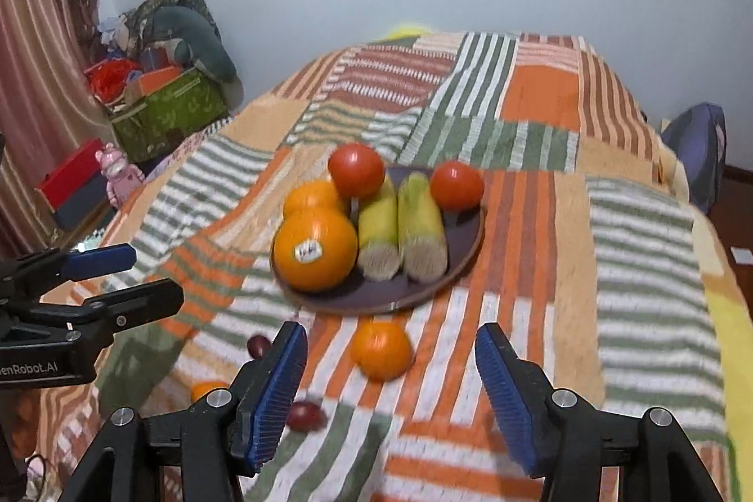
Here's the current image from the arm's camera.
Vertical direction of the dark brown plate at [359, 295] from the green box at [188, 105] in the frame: down
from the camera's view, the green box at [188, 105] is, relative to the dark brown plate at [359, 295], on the left.
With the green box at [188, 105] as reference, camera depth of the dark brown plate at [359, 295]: closer.
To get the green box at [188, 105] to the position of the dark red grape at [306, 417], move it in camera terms 86.6 centimeters right, 74.4 centimeters down and 112.3 centimeters back.
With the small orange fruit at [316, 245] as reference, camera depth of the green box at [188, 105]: farther.
